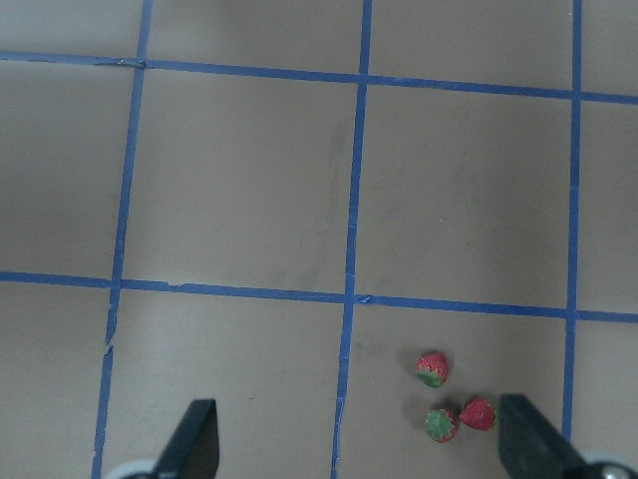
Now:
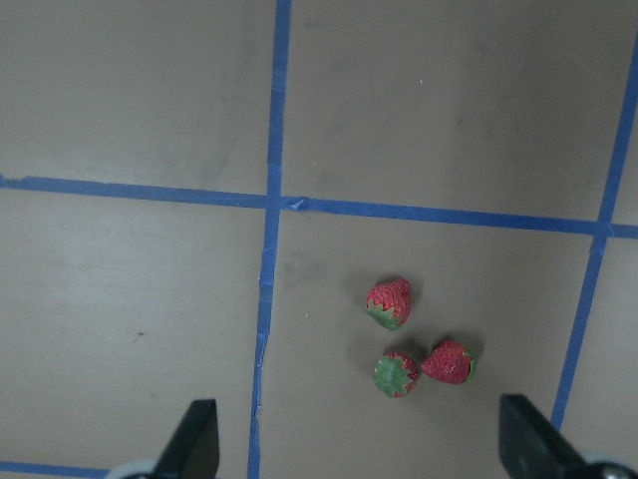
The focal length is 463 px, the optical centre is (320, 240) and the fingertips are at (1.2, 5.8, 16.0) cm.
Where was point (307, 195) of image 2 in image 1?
[372, 293]
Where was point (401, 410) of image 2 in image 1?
[447, 453]
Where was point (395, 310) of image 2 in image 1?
[438, 371]
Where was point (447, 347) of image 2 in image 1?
[476, 401]
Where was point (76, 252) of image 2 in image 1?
[211, 337]
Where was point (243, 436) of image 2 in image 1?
out of view
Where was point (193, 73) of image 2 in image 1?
[299, 217]
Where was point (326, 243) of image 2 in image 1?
[385, 327]
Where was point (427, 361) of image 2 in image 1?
[463, 412]
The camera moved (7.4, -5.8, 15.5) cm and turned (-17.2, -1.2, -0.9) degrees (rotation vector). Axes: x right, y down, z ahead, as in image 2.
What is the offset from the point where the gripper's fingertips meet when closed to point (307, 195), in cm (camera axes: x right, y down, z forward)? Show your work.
Same point in image 1: (372, 293)
Lens distortion: small
Without the rotation = (372, 293) rotated by (17.2, 1.2, 0.9) degrees = (383, 154)
Shift in x = 383 - 307 = 76 px
Pixels from centre = 383 - 320 = 63 px
Depth = (focal length · move right - pixels from centre · move ahead) / shift = (463 · 7.4 - 63 · 15.5) / 76 = (3426.2 - 976.5) / 76 = 2449.7 / 76 = 32.2 cm
Right of the camera = (x - centre x) · depth / focal length = (307 - 320) · 32.2 / 463 = -0.9 cm
Down from the camera = (y - centre y) · depth / focal length = (195 - 240) · 32.2 / 463 = -3.1 cm
From the fingertips = (right, down, depth) - fingertips = (-0.9, -3.1, 32.2) - (1.2, 5.8, 16.0) = (-2.1, -8.9, 16.2) cm
Between the fingers? no
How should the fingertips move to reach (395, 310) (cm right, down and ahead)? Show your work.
Same point in image 1: (438, 371)
Lens distortion: small
Without the rotation = (438, 371) rotated by (17.2, 1.2, 0.9) degrees = (443, 231)
Shift in y = 231 - 310 = -79 px
Pixels from centre = 231 - 240 = -9 px
Depth = (focal length · move down - pixels from centre · move ahead) / shift = (463 · (-5.8) - (-9) · 15.5) / (-79) = (-2685.4 - (-139.5)) / (-79) = -2545.9 / (-79) = 32.2 cm
Right of the camera = (x - centre x) · depth / focal length = (395 - 320) · 32.2 / 463 = 5.2 cm
Down from the camera = (y - centre y) · depth / focal length = (310 - 240) · 32.2 / 463 = 4.9 cm
From the fingertips = (right, down, depth) - fingertips = (5.2, 4.9, 32.2) - (1.2, 5.8, 16.0) = (4.0, -0.9, 16.2) cm
Between the fingers? no
